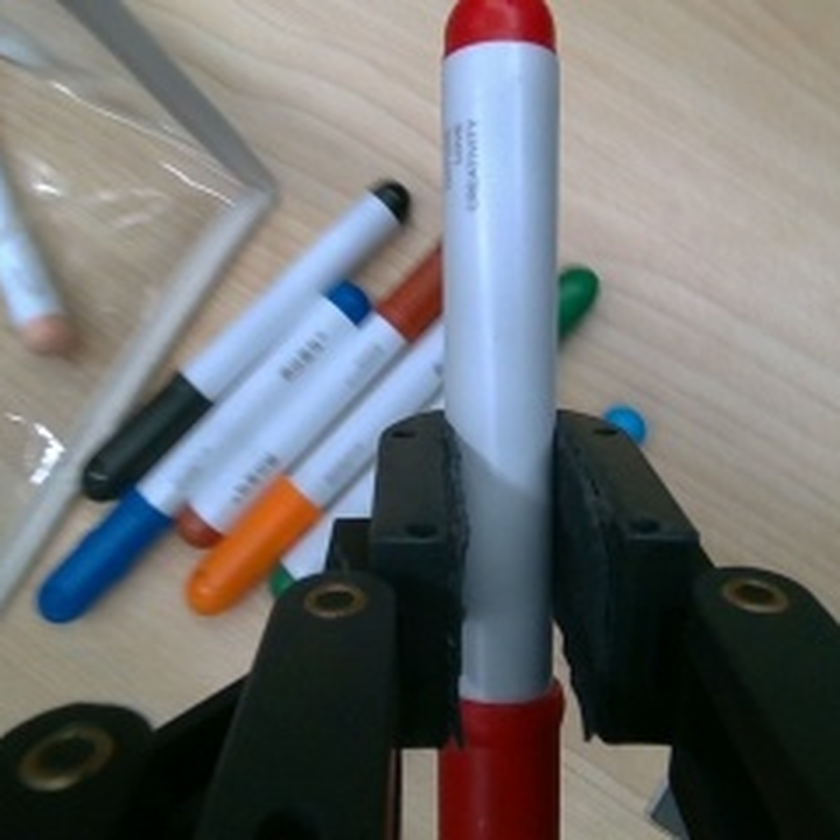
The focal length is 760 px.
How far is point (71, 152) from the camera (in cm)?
25.9
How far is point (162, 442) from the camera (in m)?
0.231
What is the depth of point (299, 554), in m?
0.223
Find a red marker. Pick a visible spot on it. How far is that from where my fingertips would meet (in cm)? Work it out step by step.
Where the fingertips would meet: pixel (492, 464), depth ≈ 11.2 cm
Red marker: pixel (498, 768), depth ≈ 10.2 cm
Forward = object depth - fingertip depth = 10.2 - 11.2 = -1.0 cm
Right of the fingertips ≈ 0.0 cm
Down from the fingertips ≈ 4.0 cm
Total distance = √(forward² + right² + down²) = √((-1.0)² + 0.0² + 4.0²) = 4.1 cm
